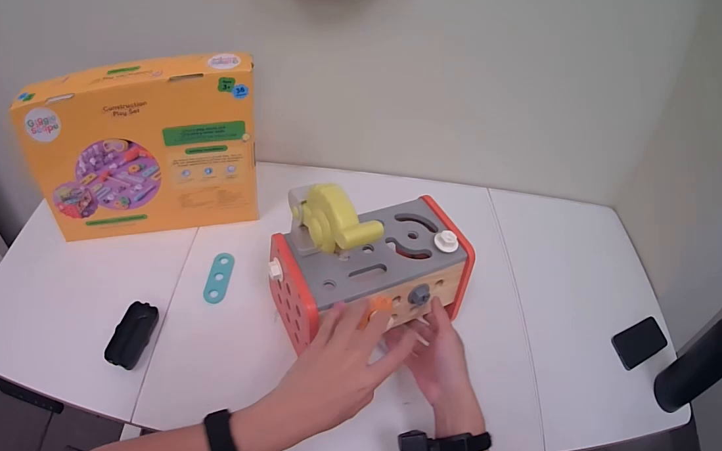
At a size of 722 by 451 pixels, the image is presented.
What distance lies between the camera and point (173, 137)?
22.65 inches

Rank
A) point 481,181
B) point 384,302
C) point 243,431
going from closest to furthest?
point 243,431
point 384,302
point 481,181

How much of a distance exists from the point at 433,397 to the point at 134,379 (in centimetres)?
41.9

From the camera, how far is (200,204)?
68.3 centimetres

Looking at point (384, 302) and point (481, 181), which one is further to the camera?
point (481, 181)

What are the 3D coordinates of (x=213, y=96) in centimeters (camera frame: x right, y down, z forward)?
(-21.2, -19.2, 54.6)

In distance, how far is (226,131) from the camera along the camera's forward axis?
59.6cm

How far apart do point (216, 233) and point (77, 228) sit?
27.8 centimetres

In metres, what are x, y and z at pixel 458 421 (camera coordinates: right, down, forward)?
(0.121, 0.227, 0.426)

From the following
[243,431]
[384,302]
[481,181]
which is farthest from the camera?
[481,181]

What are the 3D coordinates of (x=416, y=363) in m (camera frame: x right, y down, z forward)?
(0.078, 0.183, 0.517)

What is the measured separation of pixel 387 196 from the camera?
2.687 feet

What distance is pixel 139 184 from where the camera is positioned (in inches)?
23.92

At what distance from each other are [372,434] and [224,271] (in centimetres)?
36.0

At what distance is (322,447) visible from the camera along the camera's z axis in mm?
483

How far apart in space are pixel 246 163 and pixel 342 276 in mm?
294

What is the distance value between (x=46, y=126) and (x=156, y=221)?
0.908ft

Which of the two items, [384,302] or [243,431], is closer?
[243,431]

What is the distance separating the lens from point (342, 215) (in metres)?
0.38

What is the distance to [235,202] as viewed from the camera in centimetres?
70.8

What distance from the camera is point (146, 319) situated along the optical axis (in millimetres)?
547

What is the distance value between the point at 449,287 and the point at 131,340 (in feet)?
1.57
